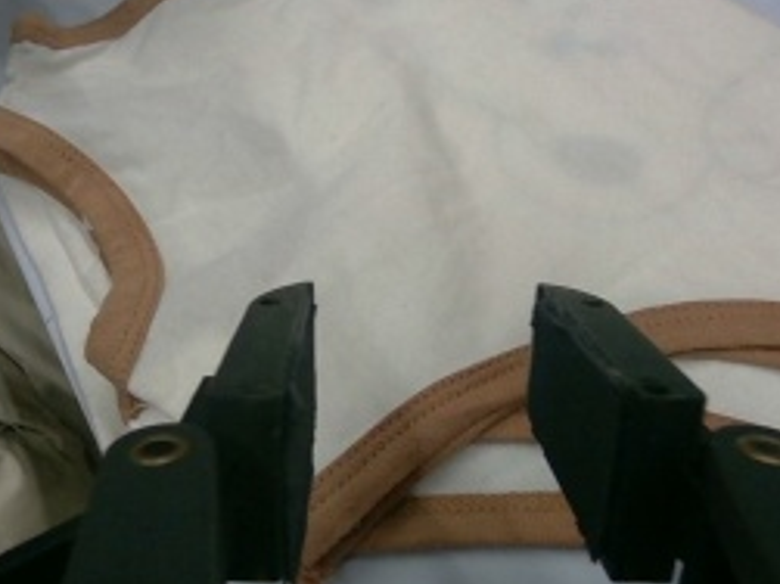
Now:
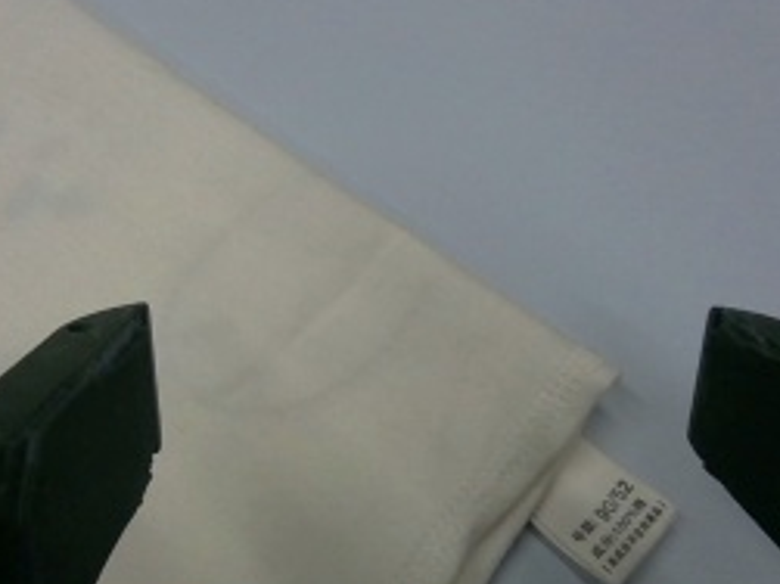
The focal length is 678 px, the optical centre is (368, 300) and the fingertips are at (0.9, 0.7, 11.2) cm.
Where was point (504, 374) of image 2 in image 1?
out of view
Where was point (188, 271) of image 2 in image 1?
[717, 99]
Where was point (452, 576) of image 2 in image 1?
out of view
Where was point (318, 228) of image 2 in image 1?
out of view
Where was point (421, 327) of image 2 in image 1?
out of view
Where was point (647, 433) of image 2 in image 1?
out of view
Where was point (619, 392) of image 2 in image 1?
out of view
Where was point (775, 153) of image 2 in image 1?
out of view
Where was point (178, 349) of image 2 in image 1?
[720, 146]
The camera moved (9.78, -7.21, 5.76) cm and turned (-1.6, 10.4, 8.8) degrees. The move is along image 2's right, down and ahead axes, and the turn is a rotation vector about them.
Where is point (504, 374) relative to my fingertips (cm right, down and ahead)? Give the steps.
In image 1: out of view, so can't triangulate
Depth by eye ≈ 13.7 cm
Right of the camera = (x − centre x) × depth / focal length = (504 − 368) × 13.7 / 678 = 2.7 cm
Down from the camera = (y − centre y) × depth / focal length = (374 − 300) × 13.7 / 678 = 1.5 cm
From the fingertips = (right, down, depth) − fingertips = (2.7, 1.5, 13.7) − (0.9, 0.7, 11.2) = (1.8, 0.8, 2.5) cm
Is that point where the fingertips would close? no
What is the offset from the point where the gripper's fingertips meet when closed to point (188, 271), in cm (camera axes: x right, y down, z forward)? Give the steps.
In image 1: (717, 99)
Lens distortion: small
Without the rotation = (717, 99) rotated by (1.6, -10.4, -8.8) degrees = (543, 53)
Disparity in x = 543 − 188 = 355 px
Pixels from centre = 543 − 368 = 175 px
Depth = (focal length × move right − pixels from centre × move ahead) / disparity = (678 × 9.78 − 175 × 5.76) / 355 = (6630.84 − 1008) / 355 = 5622.84 / 355 = 15.8 cm
Right of the camera = (x − centre x) × depth / focal length = (188 − 368) × 15.8 / 678 = -4.2 cm
Down from the camera = (y − centre y) × depth / focal length = (271 − 300) × 15.8 / 678 = -0.7 cm
From the fingertips = (right, down, depth) − fingertips = (-4.2, -0.7, 15.8) − (0.9, 0.7, 11.2) = (-5.1, -1.4, 4.6) cm
Is that point where the fingertips would close? no
